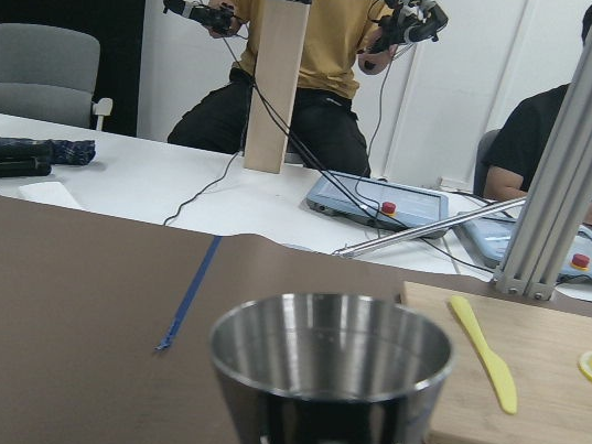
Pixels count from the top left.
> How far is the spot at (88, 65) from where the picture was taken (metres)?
2.212
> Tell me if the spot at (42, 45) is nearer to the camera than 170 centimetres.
no
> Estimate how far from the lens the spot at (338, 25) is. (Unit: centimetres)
155.0
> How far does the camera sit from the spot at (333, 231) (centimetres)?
101.1
